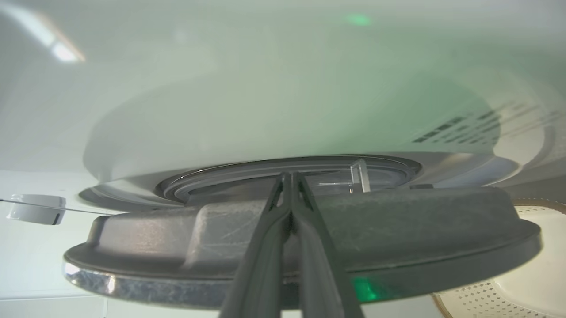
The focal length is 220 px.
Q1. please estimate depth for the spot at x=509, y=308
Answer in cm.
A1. 36.8

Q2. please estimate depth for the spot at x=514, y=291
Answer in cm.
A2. 37.0

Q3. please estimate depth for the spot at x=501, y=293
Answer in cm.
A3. 38.4

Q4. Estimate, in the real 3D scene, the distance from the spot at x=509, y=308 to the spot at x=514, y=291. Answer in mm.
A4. 32

